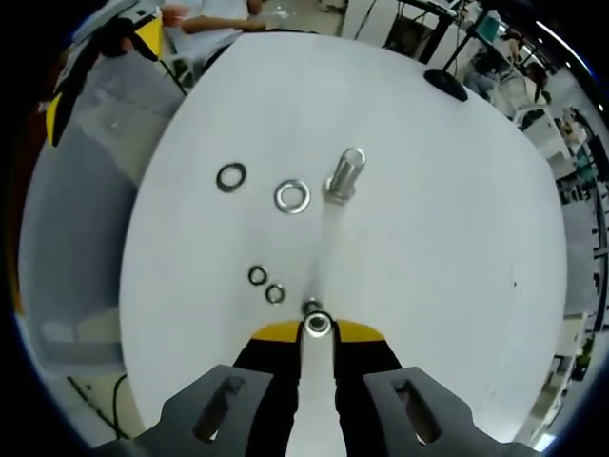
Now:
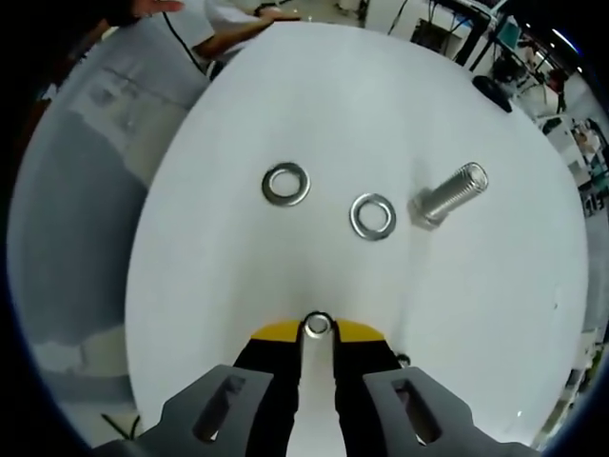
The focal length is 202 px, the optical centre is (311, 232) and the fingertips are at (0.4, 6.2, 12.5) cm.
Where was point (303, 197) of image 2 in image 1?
[243, 185]
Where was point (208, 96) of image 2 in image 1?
[183, 110]
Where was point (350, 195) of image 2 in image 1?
[276, 181]
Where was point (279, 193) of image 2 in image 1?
[228, 184]
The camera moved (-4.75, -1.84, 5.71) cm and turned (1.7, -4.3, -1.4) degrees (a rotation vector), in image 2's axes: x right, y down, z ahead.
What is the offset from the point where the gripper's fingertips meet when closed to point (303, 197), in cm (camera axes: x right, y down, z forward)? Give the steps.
In image 1: (243, 185)
Lens distortion: too large to triangulate
Depth ≈ 14.4 cm
Right of the camera = (x − centre x) × depth / focal length = (303 − 311) × 14.4 / 202 = -0.6 cm
Down from the camera = (y − centre y) × depth / focal length = (197 − 232) × 14.4 / 202 = -2.5 cm
Offset = (right, down, depth) − fingertips = (-0.6, -2.5, 14.4) − (0.4, 6.2, 12.5) = (-1.0, -8.7, 1.9) cm
Would the fingertips close on that exact spot? no
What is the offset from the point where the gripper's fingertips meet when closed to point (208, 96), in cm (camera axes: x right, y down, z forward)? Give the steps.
In image 1: (183, 110)
Lens distortion: too large to triangulate
Depth ≈ 17.3 cm
Right of the camera ≈ -11.9 cm
Down from the camera ≈ -15.9 cm
Offset = (right, down, depth) − fingertips = (-11.9, -15.9, 17.3) − (0.4, 6.2, 12.5) = (-12.3, -22.1, 4.8) cm
Would the fingertips close on that exact spot? no
